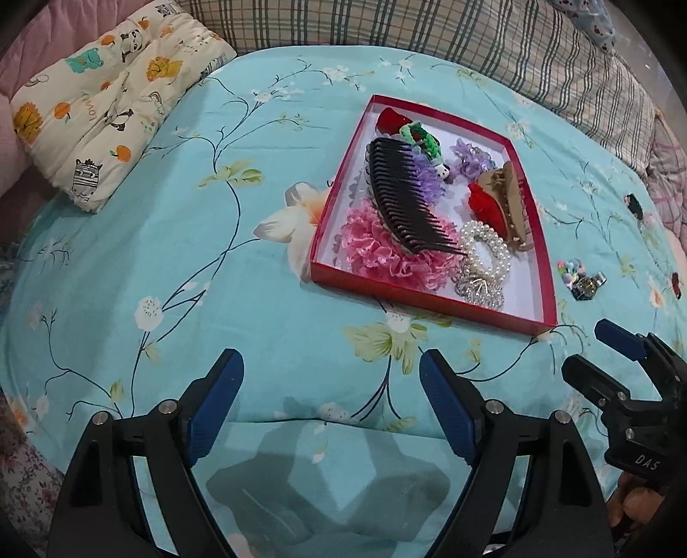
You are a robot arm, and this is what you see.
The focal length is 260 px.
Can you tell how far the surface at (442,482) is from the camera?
~0.124 m
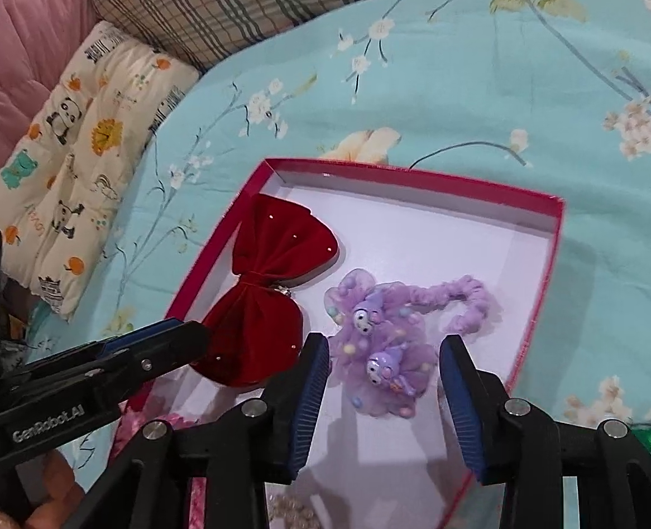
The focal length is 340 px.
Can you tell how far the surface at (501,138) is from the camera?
~0.182 m
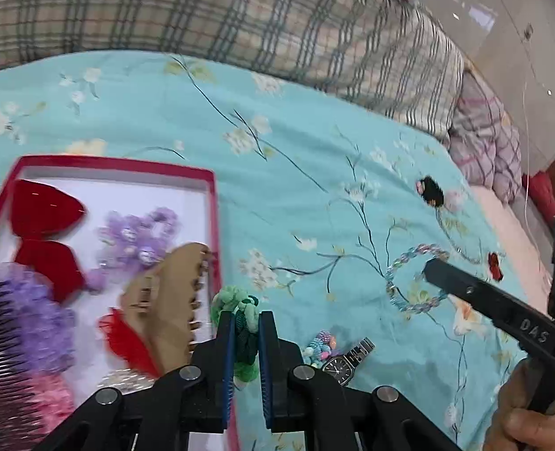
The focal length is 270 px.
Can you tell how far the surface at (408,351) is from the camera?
~0.255 m
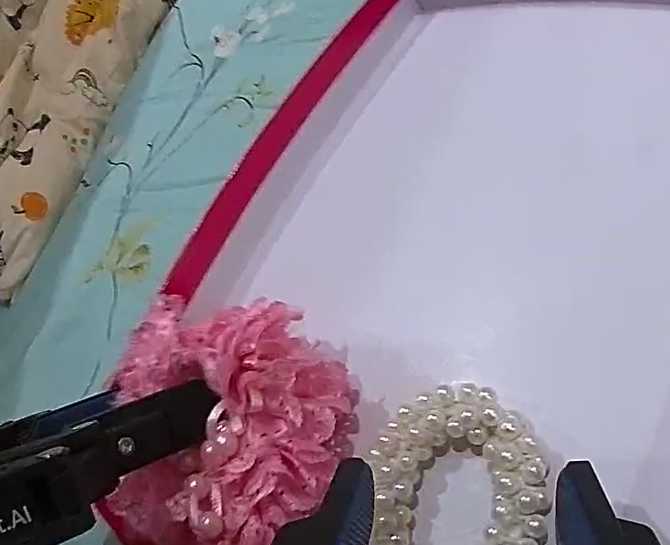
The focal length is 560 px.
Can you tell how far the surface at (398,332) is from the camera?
~0.182 m
